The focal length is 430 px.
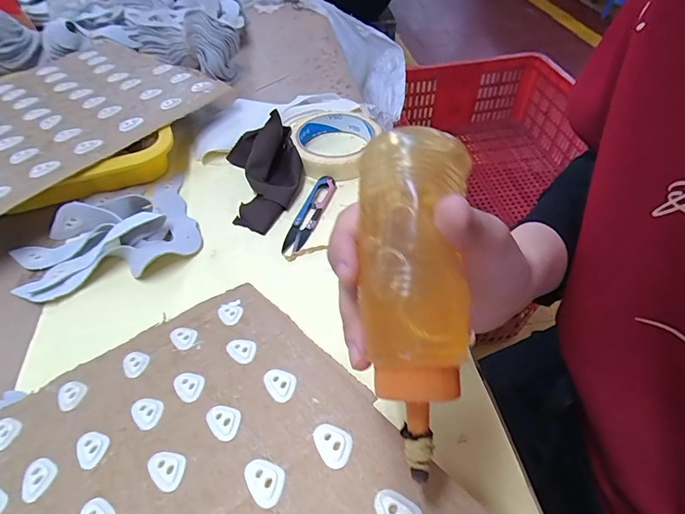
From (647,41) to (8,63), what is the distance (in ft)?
2.298

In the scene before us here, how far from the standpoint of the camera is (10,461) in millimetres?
238

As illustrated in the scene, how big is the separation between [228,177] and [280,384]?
261 millimetres

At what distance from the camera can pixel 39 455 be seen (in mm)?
239

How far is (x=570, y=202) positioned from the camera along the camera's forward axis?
0.335 m

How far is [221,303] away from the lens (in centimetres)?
32.9

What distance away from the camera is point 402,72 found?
2.743 ft

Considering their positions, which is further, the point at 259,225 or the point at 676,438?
the point at 259,225

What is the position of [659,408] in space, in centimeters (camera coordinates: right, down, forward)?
(18.5, 8.9, 25.9)

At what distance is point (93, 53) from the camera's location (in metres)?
0.550

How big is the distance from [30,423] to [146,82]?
385 mm

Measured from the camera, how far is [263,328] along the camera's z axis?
0.986 ft

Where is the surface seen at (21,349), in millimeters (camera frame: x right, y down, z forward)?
(-241, 69, 316)

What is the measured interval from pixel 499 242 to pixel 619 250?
0.117 m

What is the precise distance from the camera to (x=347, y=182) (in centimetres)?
43.5

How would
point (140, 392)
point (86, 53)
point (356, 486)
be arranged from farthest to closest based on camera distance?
point (86, 53) → point (140, 392) → point (356, 486)

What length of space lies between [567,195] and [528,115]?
0.895m

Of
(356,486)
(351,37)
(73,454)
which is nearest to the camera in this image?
(356,486)

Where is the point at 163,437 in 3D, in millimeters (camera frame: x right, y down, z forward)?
(-99, 99, 235)

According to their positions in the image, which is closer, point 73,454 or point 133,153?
point 73,454

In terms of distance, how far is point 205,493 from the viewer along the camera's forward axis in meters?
0.204

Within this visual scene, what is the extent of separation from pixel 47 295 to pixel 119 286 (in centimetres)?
5.3

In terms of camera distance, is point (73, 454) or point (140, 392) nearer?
point (73, 454)
